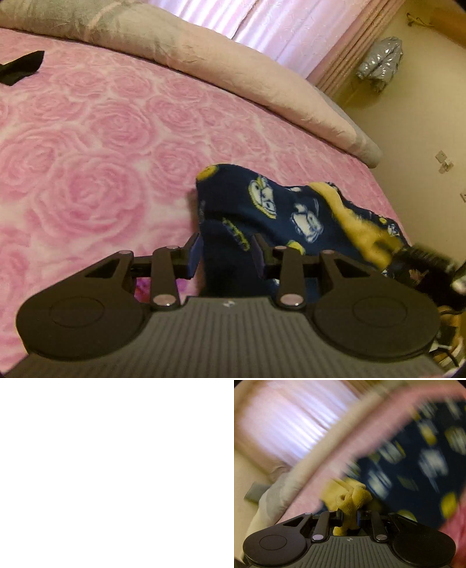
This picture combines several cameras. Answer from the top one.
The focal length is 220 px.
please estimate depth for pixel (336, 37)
About 151 centimetres.
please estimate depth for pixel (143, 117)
About 35 centimetres.
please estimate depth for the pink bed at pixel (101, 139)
About 27 centimetres.
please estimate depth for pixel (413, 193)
About 135 centimetres.
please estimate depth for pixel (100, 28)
About 42 centimetres.
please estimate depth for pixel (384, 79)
About 150 centimetres.
